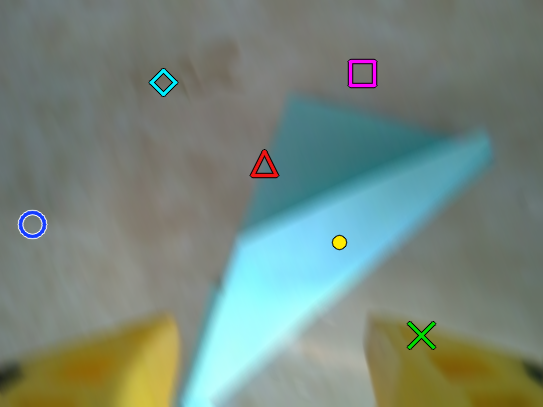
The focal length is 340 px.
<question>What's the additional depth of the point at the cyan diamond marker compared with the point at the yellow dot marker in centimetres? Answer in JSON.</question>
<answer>{"estimate_cm": 5.3}</answer>
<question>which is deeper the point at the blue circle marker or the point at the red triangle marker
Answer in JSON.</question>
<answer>{"estimate": "point at the blue circle marker"}</answer>
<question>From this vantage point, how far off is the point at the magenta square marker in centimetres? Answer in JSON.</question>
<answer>{"estimate_cm": 14.4}</answer>
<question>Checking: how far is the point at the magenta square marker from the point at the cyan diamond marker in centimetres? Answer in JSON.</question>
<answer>{"estimate_cm": 11.4}</answer>
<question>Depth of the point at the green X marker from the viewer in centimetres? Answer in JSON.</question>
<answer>{"estimate_cm": 7.7}</answer>
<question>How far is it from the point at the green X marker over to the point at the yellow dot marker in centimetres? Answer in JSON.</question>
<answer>{"estimate_cm": 6.4}</answer>
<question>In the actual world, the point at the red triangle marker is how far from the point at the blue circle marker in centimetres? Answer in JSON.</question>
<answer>{"estimate_cm": 19.6}</answer>
